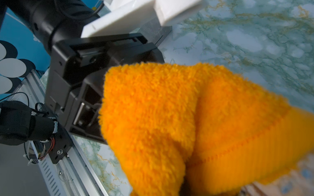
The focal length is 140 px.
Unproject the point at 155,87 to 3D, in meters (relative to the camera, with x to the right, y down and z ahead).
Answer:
(0.000, -0.004, 0.060)

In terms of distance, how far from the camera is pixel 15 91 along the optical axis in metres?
0.543

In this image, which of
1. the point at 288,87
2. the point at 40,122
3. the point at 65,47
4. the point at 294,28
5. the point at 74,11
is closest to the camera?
the point at 65,47

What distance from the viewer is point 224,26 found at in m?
0.348

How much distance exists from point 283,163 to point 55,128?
50.6 centimetres

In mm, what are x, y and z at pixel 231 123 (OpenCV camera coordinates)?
(32, 10, 60)

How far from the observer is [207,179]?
6.5 centimetres

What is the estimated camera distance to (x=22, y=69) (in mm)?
523

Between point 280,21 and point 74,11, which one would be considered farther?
point 280,21

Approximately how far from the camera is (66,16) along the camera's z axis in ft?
0.388

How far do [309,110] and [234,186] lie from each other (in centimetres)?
30.8

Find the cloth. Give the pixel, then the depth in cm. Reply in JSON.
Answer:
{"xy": [165, 119], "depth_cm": 5.9}

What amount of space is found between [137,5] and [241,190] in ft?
0.350

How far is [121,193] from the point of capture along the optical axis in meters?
0.305

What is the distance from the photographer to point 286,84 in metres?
0.270

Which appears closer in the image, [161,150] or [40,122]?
[161,150]

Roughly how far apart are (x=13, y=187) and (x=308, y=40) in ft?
2.780

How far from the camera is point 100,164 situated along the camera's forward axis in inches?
13.51
